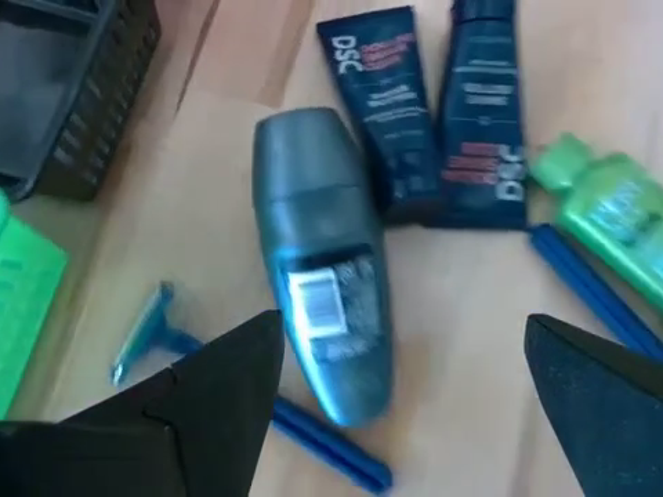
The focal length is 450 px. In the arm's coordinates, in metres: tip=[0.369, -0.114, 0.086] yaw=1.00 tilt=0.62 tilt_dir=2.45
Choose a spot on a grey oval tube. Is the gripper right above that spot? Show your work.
Grey oval tube: pixel (321, 318)
Going straight down, the gripper lands at: (381, 345)
Offset right in the image ≈ -0.022 m
Offset up in the image ≈ 0.008 m
Image right, in the arm's axes = (cos(yaw), sin(yaw)) = (cos(1.00), sin(1.00)) = (0.540, 0.841)
Image up, in the arm's axes = (-sin(yaw), cos(yaw)) = (-0.841, 0.540)
Move = offset right * image right + offset up * image up = -0.022 * (0.540, 0.841) + 0.008 * (-0.841, 0.540) = (-0.019, -0.014) m
New position = tip + move = (0.369, -0.114) + (-0.019, -0.014) = (0.350, -0.128) m
Length of the move = sqrt((-0.019)^2 + (-0.014)^2) = 0.024 m
Lined up (within 0.02 m)? 0.024 >= 0.02, so no
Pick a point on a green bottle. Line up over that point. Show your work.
Green bottle: pixel (651, 256)
Going straight down, the gripper lands at: (381, 345)
Offset right in the image ≈ 0.102 m
Offset up in the image ≈ 0.032 m
Image right, in the arm's axes = (cos(yaw), sin(yaw)) = (cos(1.00), sin(1.00)) = (0.540, 0.841)
Image up, in the arm's axes = (-sin(yaw), cos(yaw)) = (-0.841, 0.540)
Move = offset right * image right + offset up * image up = 0.102 * (0.540, 0.841) + 0.032 * (-0.841, 0.540) = (0.028, 0.103) m
New position = tip + move = (0.369, -0.114) + (0.028, 0.103) = (0.397, -0.011) m
Length of the move = sqrt(0.028^2 + 0.103^2) = 0.107 m
Already lined up (within 0.02 m)? 0.107 >= 0.02, so no
